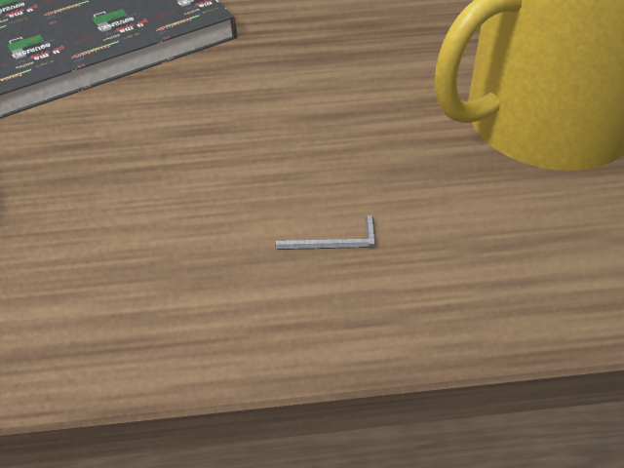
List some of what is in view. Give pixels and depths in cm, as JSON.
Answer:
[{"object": "mug", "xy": [540, 79], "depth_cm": 33.8}]

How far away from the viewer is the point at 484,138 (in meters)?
0.386

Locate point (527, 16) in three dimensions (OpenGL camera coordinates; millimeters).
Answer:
(93, 94, -323)

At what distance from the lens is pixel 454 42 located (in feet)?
1.051

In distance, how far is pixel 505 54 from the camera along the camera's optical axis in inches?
13.56

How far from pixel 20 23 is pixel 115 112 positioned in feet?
0.299

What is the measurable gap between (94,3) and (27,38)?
0.047m

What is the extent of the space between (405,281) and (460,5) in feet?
0.737

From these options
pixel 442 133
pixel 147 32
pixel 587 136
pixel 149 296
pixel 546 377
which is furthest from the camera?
pixel 147 32

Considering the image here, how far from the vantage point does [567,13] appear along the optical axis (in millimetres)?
310

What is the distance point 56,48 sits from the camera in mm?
421

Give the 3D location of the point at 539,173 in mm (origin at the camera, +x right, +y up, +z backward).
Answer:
(112, 30, -369)

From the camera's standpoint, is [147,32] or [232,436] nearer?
[232,436]

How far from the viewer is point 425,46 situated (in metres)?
0.442

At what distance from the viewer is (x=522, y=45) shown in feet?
1.094

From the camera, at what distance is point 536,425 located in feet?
3.471

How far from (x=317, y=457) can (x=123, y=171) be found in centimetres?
74.6

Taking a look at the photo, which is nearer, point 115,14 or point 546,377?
point 546,377
